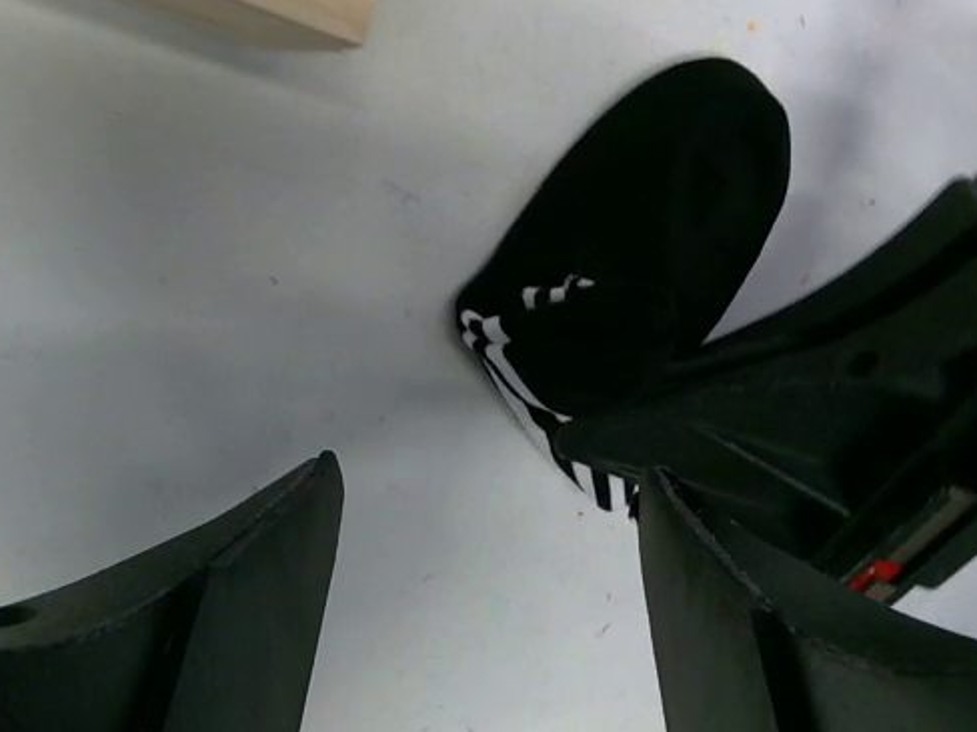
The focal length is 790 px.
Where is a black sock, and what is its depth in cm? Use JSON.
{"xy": [653, 225], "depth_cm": 21.3}
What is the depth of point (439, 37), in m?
0.171
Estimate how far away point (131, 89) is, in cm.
14.1
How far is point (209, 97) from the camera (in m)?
0.149
